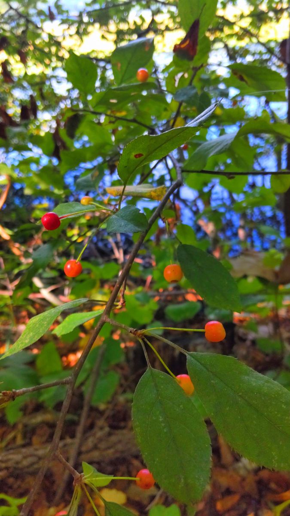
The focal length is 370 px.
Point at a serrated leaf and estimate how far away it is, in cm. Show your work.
Location: (171, 436)
Endpoints: (148, 369), (193, 501)
Apparent size = sqrt((193 - 148)^2 + (501 - 369)^2) = 139 px
True size ≈ 5.7 cm
Depth = focal length * true size / apparent size = 370 * 5.7 / 139 = 15.2 cm
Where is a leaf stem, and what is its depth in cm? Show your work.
Location: (170, 328)
Endpoints: (140, 330), (205, 330)
Apparent size = 205 - 140 = 65 px
True size ≈ 3.0 cm
Depth = focal length * true size / apparent size = 370 * 3.0 / 65 = 17.1 cm
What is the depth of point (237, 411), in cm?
15.3
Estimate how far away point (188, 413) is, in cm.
15.4
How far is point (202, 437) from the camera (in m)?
0.150
